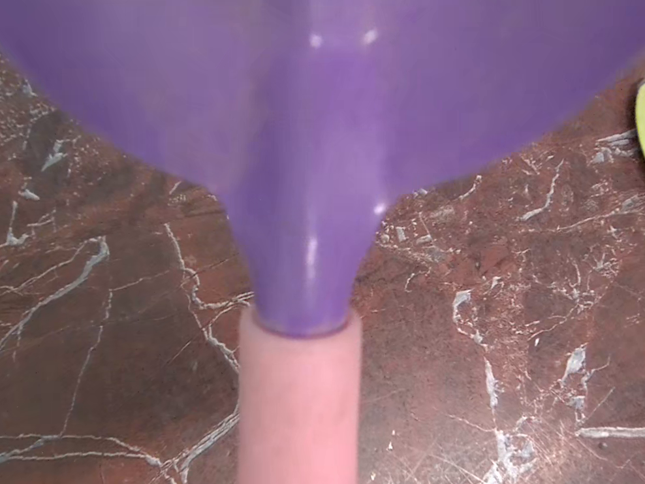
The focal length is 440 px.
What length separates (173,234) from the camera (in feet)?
0.615

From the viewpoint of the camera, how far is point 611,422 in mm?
200

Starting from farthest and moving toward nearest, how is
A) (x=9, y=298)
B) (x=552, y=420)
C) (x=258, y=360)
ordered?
1. (x=552, y=420)
2. (x=9, y=298)
3. (x=258, y=360)

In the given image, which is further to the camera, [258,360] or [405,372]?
[405,372]

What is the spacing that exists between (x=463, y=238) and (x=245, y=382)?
16.6 centimetres

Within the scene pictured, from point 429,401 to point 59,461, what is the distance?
0.156 metres

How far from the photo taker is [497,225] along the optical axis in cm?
21.0

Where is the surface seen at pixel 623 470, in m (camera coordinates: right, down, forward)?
(0.133, 0.096, 0.196)

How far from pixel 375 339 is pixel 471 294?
49 millimetres

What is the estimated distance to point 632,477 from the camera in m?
0.196

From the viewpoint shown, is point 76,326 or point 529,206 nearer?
point 76,326

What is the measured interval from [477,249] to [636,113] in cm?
10.8

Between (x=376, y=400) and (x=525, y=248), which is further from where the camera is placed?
(x=525, y=248)

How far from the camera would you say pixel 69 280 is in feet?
0.582

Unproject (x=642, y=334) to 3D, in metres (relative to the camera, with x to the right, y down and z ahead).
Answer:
(0.147, 0.041, 0.211)

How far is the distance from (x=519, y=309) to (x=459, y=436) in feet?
0.199

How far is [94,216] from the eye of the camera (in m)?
0.184

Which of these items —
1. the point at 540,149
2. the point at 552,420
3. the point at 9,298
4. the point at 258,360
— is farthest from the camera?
the point at 540,149

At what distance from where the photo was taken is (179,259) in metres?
0.186

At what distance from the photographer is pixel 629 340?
210 mm

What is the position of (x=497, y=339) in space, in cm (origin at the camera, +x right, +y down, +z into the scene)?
(7.8, 4.2, 20.1)

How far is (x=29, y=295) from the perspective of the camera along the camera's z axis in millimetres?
173

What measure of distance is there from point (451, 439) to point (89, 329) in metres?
0.161
